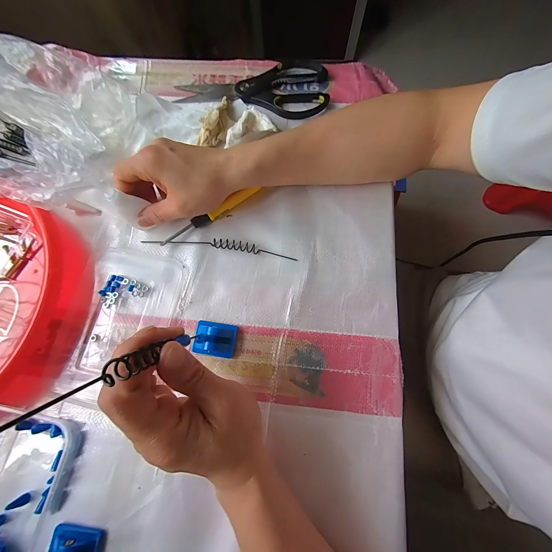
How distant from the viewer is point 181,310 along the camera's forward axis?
27.3 centimetres

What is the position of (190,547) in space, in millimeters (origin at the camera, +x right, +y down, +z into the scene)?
(-79, 250, 220)

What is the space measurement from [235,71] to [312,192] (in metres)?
0.246

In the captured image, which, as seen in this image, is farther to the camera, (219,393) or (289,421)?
(289,421)

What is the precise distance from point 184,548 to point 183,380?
7.79 inches

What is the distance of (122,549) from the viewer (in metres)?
0.219

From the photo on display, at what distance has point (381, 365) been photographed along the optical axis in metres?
0.246

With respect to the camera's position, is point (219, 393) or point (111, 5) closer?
point (219, 393)

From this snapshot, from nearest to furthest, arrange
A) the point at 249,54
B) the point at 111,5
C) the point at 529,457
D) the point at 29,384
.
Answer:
the point at 529,457, the point at 29,384, the point at 111,5, the point at 249,54

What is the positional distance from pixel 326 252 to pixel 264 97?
248 mm

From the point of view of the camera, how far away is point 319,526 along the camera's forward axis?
20.7 centimetres

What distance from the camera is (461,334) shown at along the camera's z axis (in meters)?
0.273

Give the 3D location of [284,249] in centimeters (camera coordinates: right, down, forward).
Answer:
(1.0, -3.1, 28.4)

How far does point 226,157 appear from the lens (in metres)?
0.244

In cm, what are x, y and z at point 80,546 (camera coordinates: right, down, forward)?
(-17.2, 23.8, 21.0)

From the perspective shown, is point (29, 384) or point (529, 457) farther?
point (29, 384)

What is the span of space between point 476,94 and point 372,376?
11.61 inches

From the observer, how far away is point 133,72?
380 millimetres

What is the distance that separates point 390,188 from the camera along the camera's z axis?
11.80 inches

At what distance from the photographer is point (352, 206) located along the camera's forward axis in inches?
11.72

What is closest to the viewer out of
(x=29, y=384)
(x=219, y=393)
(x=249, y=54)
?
(x=219, y=393)

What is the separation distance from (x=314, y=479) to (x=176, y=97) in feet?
1.674

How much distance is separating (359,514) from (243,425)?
0.513 feet
